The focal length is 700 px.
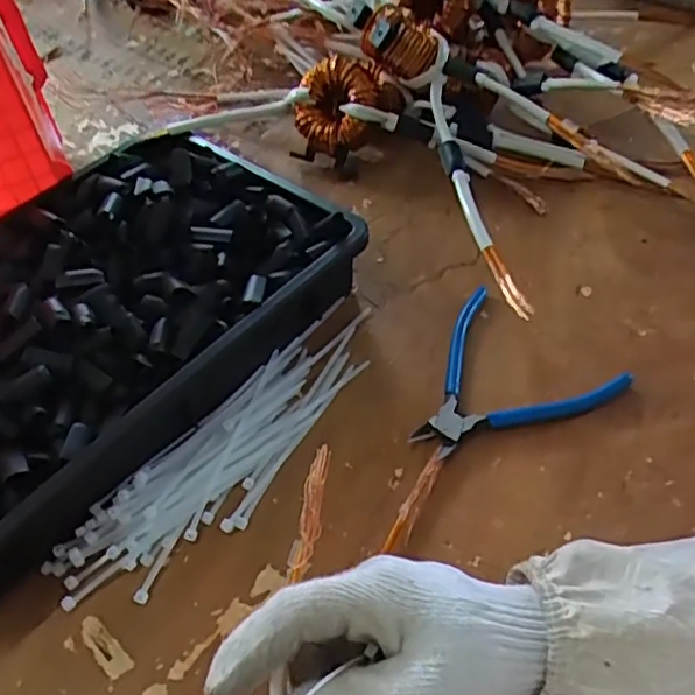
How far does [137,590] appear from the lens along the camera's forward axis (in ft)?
1.337

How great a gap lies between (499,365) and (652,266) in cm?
15.5

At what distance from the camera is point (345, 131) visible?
0.607 m

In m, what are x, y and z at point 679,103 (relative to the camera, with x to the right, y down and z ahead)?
(0.272, -0.200, 0.574)

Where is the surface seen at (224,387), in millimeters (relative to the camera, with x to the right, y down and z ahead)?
(-83, 27, 474)

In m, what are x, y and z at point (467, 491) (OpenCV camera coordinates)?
(0.074, 0.089, 0.432)

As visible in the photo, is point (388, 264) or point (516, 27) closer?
point (388, 264)

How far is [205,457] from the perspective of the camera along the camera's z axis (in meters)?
0.454

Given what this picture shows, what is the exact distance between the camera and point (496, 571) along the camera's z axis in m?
0.407

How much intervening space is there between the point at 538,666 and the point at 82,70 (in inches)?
31.15

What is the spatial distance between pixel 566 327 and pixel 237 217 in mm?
253

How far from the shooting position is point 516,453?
446 millimetres

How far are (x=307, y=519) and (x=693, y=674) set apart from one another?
0.584ft

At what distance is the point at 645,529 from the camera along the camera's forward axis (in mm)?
417

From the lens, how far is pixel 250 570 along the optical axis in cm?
41.3

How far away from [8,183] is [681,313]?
525 mm

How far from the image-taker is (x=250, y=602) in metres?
0.402

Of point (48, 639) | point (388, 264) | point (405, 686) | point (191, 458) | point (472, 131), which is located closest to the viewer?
point (405, 686)

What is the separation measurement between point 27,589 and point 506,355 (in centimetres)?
34.2

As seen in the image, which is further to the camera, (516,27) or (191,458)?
(516,27)

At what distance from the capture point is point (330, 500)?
0.437m

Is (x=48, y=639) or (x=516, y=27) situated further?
(x=516, y=27)

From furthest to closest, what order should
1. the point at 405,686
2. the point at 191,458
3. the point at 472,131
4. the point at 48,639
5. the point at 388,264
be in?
the point at 472,131 > the point at 388,264 > the point at 191,458 > the point at 48,639 > the point at 405,686
